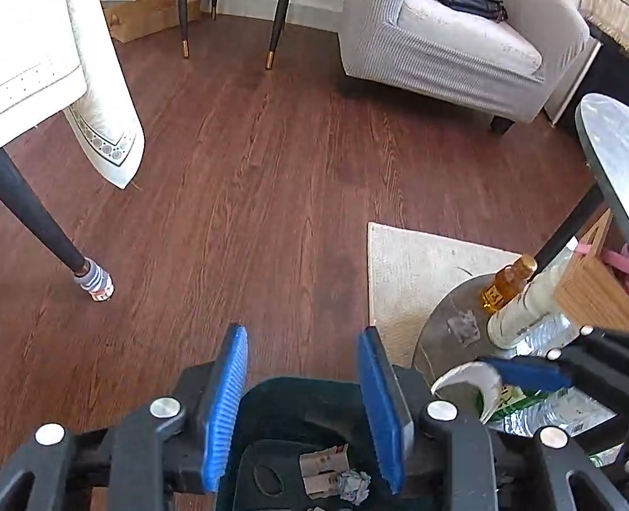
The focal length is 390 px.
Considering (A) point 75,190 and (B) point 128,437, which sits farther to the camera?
(A) point 75,190

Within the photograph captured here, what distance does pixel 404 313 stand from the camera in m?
0.732

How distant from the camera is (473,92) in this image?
102.4 cm

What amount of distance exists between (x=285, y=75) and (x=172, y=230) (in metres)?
0.720

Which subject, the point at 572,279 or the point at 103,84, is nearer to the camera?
the point at 103,84

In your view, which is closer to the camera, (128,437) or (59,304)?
(128,437)

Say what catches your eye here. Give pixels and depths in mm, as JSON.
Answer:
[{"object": "bottles", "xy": [522, 308], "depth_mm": 502}, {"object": "low table", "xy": [453, 317], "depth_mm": 589}]

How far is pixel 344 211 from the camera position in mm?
857

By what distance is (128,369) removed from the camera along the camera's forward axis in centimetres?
56.4

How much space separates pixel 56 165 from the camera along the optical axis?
771 millimetres

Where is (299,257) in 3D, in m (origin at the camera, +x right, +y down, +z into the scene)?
(-0.029, 0.004, 0.765)

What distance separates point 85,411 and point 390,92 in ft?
4.133

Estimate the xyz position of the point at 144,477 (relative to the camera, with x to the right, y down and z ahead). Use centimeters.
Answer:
(-3.2, 4.3, 5.9)

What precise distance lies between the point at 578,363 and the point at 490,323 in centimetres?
45.3

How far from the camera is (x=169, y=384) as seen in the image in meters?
0.569

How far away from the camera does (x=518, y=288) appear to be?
544mm

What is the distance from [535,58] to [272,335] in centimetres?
107.1

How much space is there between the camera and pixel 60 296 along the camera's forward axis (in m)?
0.601
